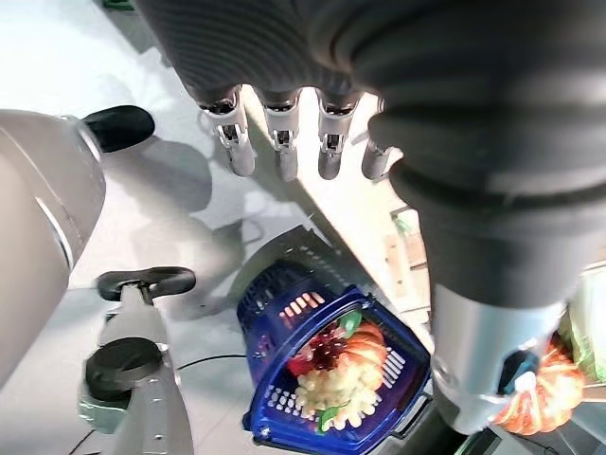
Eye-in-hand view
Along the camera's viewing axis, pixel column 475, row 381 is 3.5 inches out.
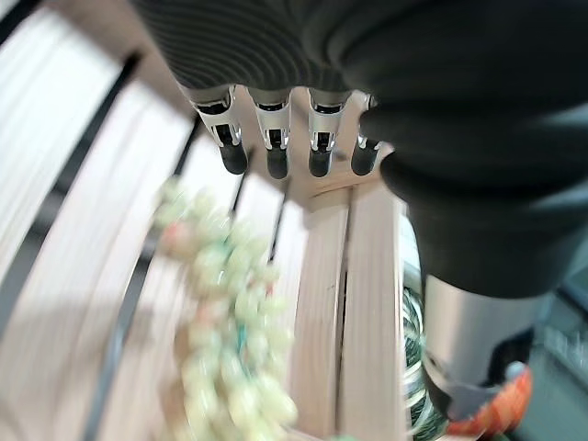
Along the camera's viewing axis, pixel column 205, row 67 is 3.0 inches out.
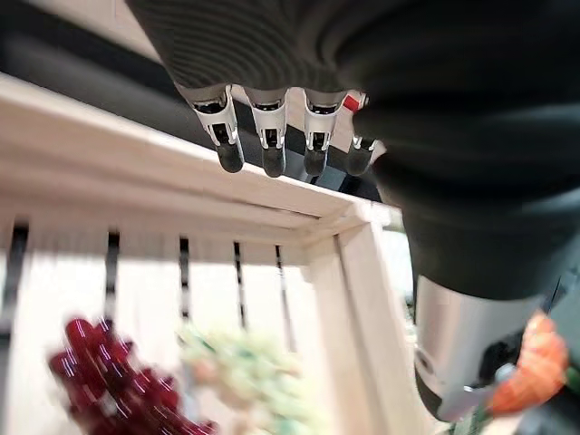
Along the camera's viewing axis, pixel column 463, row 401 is 5.0 inches out.
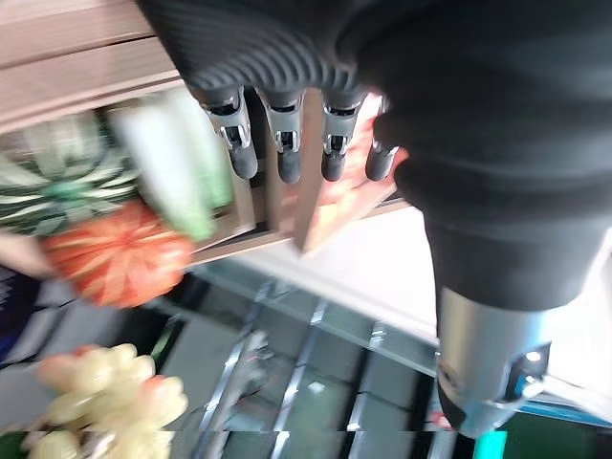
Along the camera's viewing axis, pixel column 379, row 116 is 2.8 inches out.
